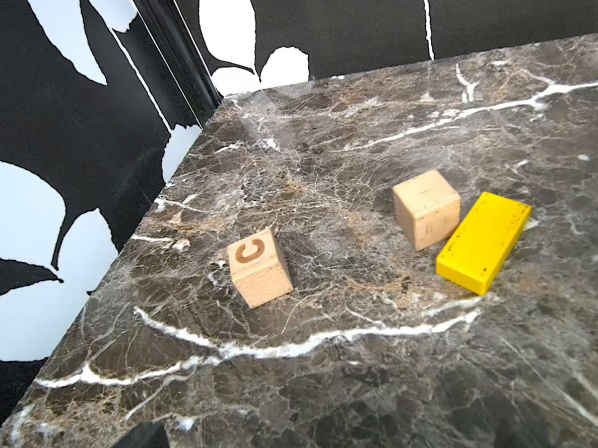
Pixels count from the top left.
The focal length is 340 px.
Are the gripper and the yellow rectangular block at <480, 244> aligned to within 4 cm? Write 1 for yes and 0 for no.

0

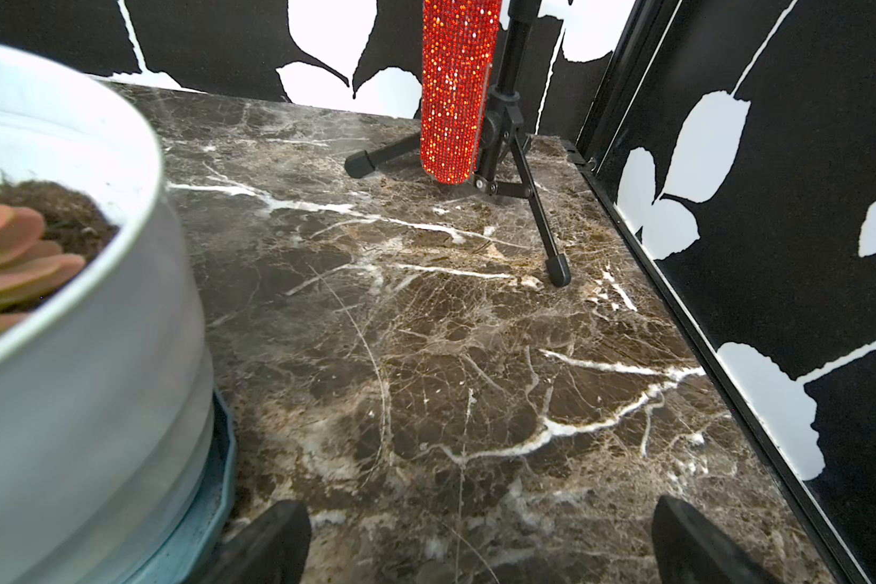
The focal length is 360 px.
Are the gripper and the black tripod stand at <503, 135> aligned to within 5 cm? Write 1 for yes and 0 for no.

0

